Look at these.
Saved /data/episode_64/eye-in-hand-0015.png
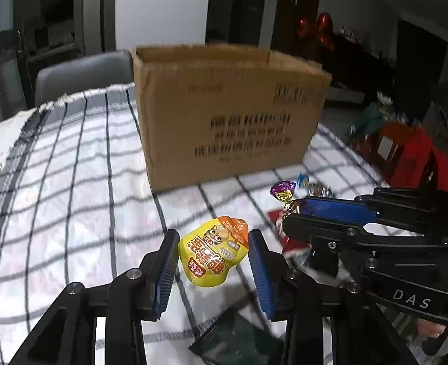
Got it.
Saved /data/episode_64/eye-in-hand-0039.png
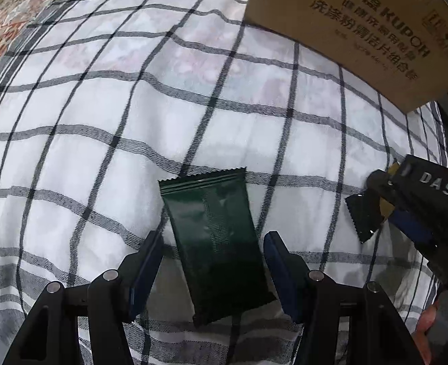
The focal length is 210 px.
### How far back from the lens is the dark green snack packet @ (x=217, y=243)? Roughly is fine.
0.11 metres or so.

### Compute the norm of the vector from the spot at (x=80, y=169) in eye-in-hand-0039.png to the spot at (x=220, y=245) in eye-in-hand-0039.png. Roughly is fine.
roughly 0.11 metres

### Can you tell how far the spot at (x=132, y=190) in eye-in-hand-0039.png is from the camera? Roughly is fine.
Looks like 0.12 metres.

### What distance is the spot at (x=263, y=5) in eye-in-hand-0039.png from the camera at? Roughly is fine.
Somewhere near 0.13 metres.

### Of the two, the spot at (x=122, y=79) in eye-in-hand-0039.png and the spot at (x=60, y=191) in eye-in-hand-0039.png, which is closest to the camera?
Pretty sure it's the spot at (x=60, y=191) in eye-in-hand-0039.png.

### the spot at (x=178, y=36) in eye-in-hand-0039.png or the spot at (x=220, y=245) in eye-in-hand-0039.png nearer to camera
The spot at (x=220, y=245) in eye-in-hand-0039.png is nearer.

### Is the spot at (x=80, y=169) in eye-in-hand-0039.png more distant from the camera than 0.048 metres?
yes

